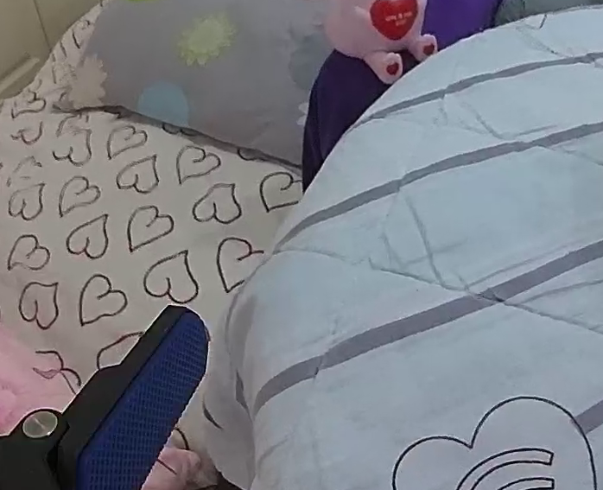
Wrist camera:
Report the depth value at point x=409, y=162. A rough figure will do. 24 centimetres
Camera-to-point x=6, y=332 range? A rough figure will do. 57 centimetres
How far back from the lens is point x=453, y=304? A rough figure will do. 19 centimetres
